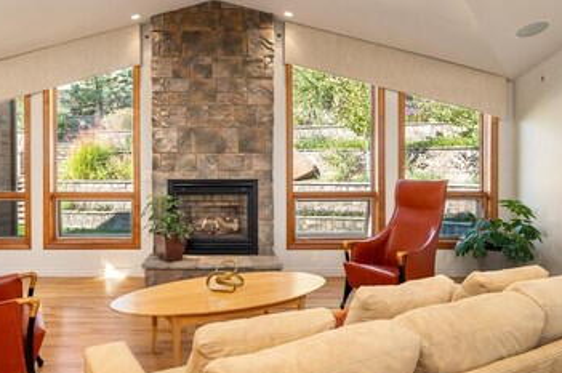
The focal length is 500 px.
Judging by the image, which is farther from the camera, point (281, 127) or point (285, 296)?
point (281, 127)

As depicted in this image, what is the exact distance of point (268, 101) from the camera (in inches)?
229

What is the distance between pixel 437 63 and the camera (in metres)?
5.82

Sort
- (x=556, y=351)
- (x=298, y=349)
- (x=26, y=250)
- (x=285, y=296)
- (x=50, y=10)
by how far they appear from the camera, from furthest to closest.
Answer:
(x=26, y=250) → (x=50, y=10) → (x=285, y=296) → (x=556, y=351) → (x=298, y=349)

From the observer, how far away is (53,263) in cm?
558

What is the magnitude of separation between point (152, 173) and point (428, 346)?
180 inches

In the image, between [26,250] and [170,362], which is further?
[26,250]

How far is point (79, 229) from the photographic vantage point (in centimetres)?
574

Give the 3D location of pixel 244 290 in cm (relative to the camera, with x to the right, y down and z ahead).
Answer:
(-26, 70, 341)

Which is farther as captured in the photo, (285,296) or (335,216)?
(335,216)

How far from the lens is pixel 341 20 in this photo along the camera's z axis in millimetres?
5402

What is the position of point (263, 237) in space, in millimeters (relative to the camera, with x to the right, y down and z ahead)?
(-227, 581, 5792)

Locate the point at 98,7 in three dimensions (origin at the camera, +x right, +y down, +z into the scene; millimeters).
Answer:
(-1854, -1819, 4854)

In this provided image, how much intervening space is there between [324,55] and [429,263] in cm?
268

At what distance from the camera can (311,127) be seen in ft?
20.0

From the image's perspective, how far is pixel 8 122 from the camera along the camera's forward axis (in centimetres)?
558

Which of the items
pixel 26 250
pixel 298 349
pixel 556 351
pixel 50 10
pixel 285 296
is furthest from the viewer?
pixel 26 250

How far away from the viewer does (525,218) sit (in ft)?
18.8

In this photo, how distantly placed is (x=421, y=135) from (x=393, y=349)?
509 centimetres

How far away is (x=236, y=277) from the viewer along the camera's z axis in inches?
140

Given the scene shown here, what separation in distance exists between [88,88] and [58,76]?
397mm

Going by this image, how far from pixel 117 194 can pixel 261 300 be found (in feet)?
10.5

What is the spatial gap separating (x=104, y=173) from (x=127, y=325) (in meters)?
2.39
